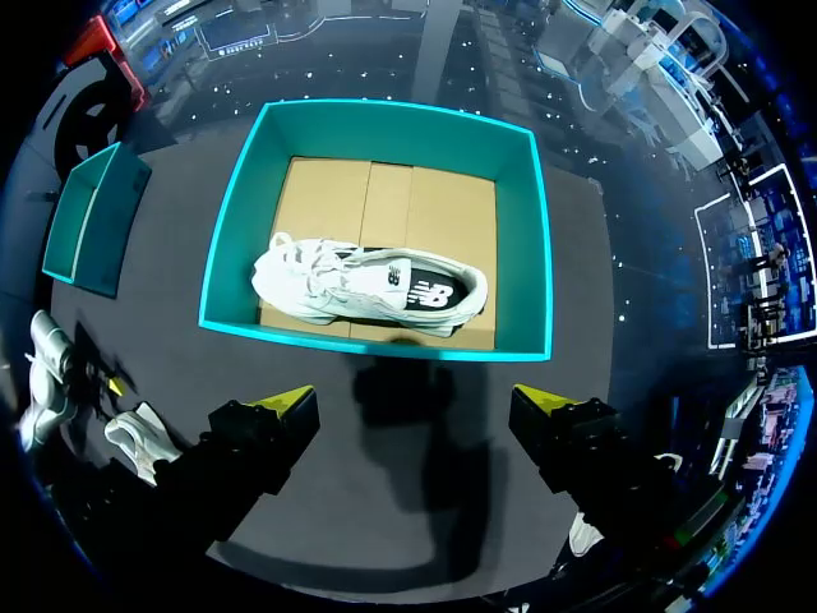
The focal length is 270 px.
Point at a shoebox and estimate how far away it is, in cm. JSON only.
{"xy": [383, 110], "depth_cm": 28.8}
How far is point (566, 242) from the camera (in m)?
0.438
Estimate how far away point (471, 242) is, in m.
0.405
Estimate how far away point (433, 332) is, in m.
0.365
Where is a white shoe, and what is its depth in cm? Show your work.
Location: (364, 287)
Opposite edges: (364, 321), (373, 250)
Apparent size = √((373 - 364)² + (321 - 250)²) = 72 px
Actual size ≈ 7.6 cm
Distance = focal length · actual size / apparent size = 270 · 7.6 / 72 = 28.5 cm
